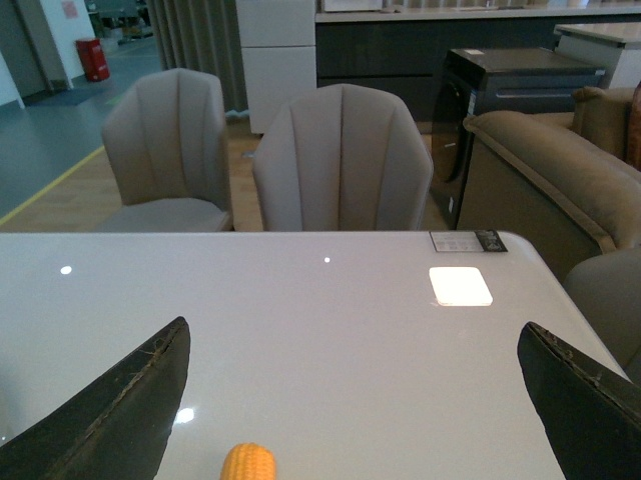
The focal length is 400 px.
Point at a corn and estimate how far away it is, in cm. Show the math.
Pixel: (250, 460)
Edge pixels: (224, 461), (274, 461)
Apparent span = 274 - 224 = 50 px
Physical span ≈ 4.4 cm
Depth = focal length × physical span / apparent span = 400 × 4.4 / 50 = 35.2 cm
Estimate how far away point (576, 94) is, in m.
1.525
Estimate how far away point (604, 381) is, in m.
0.076
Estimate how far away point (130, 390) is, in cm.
7.3
